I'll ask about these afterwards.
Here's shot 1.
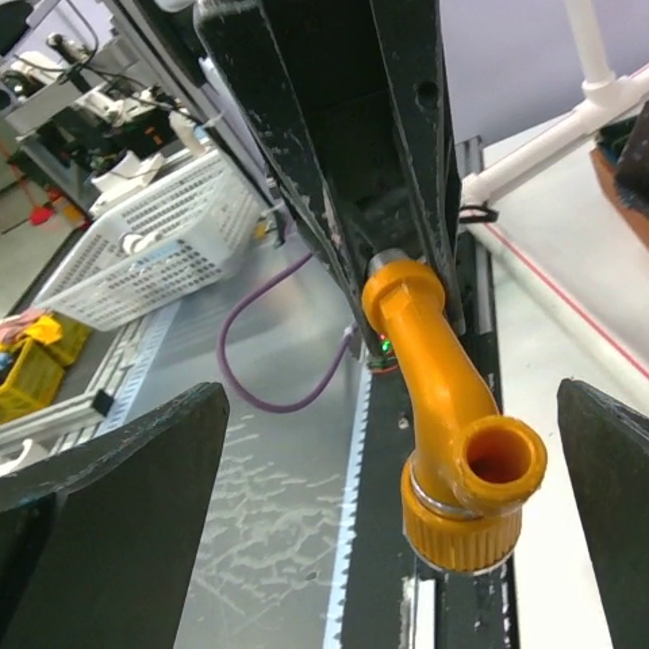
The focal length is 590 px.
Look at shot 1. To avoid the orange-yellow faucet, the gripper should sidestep left.
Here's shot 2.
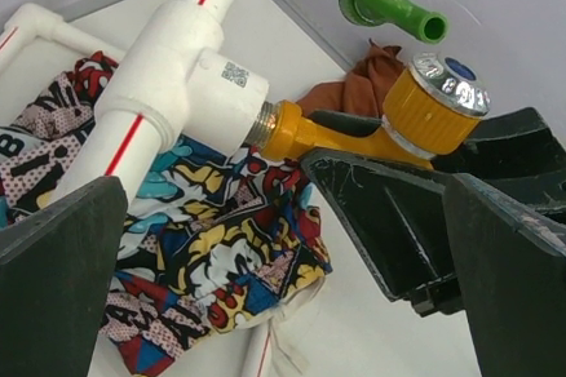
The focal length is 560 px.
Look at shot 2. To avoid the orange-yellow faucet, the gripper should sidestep left.
